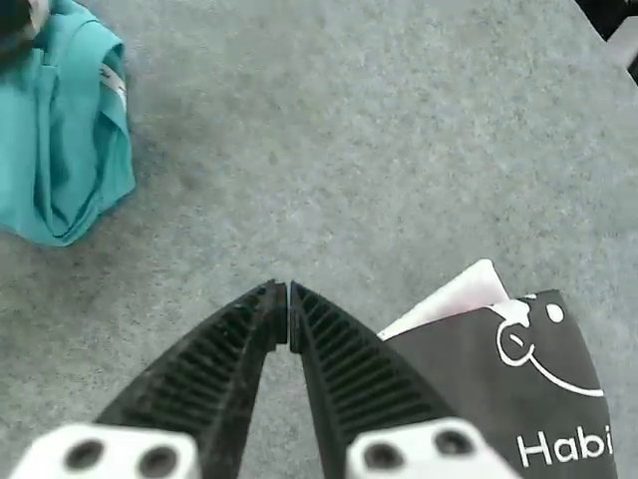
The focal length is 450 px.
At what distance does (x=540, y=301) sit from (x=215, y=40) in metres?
0.26

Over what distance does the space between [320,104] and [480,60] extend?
0.13m

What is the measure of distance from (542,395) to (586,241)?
14.9 cm

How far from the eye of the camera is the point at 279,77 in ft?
0.96

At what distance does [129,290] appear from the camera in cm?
27.7

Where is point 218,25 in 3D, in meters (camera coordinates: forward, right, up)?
(0.284, -0.059, 0.130)

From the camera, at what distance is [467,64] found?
1.072 ft

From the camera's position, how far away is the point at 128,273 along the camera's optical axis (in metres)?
0.28

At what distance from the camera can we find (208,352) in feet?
0.33

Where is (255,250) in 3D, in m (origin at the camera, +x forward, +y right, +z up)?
(0.294, -0.037, -0.011)

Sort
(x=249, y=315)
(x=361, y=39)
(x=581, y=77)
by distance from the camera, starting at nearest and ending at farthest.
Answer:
(x=249, y=315) → (x=361, y=39) → (x=581, y=77)

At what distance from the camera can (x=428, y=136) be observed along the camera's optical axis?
12.64 inches

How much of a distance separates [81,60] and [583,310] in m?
0.39

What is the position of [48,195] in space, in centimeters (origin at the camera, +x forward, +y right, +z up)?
(24.6, -14.3, 2.1)

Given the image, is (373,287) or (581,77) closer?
(373,287)

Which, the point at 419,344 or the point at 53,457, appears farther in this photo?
the point at 419,344

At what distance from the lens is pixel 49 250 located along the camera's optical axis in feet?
0.87

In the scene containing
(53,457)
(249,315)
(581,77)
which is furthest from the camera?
(581,77)

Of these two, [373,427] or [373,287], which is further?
[373,287]

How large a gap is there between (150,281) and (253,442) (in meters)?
0.13

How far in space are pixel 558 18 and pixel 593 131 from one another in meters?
0.09

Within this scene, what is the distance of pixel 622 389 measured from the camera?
0.37 meters

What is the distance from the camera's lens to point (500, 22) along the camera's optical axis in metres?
0.33
